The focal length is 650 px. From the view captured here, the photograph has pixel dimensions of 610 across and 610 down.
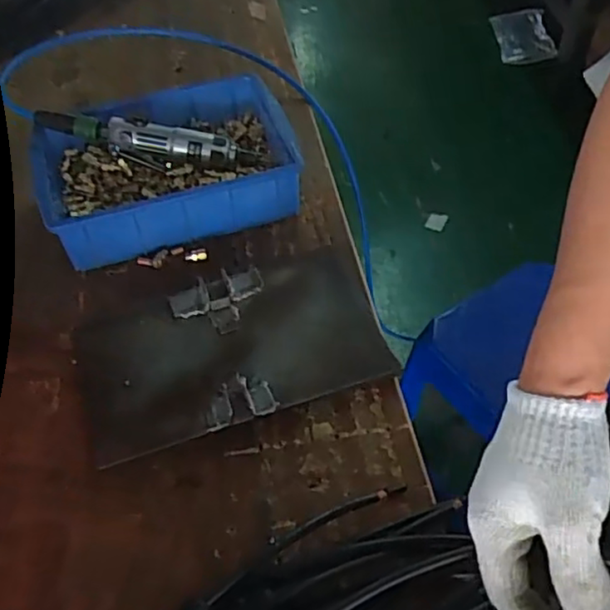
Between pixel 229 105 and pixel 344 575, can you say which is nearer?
pixel 344 575

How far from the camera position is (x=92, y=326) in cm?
66.6

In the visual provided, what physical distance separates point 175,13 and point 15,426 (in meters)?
0.725

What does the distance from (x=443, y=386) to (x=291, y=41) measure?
1614 mm

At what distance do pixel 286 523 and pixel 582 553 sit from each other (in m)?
0.273

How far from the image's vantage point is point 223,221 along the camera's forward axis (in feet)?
2.426

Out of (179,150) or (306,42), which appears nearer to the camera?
(179,150)

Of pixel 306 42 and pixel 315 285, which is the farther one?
pixel 306 42

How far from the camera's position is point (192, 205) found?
2.299 feet

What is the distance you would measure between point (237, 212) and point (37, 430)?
1.013 feet

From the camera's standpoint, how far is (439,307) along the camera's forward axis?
165.4 centimetres

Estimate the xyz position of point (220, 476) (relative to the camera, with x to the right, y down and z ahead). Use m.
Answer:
(-0.076, 0.155, 0.585)

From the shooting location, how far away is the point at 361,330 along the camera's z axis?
26.17 inches

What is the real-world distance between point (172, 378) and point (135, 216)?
18.2 cm

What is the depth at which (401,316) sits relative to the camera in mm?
1606

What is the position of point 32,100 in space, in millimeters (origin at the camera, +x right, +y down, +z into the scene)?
(-402, -303, 956)

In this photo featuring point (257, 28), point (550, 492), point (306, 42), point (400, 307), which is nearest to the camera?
point (550, 492)

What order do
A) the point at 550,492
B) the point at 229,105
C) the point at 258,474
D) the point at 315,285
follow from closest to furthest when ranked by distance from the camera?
the point at 550,492 → the point at 258,474 → the point at 315,285 → the point at 229,105

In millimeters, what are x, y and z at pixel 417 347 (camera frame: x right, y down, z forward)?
(181, 69, 1039)

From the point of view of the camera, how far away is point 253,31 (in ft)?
3.399

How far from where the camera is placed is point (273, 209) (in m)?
0.751

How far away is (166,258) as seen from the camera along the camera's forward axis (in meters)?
0.741

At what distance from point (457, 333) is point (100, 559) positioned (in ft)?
2.191
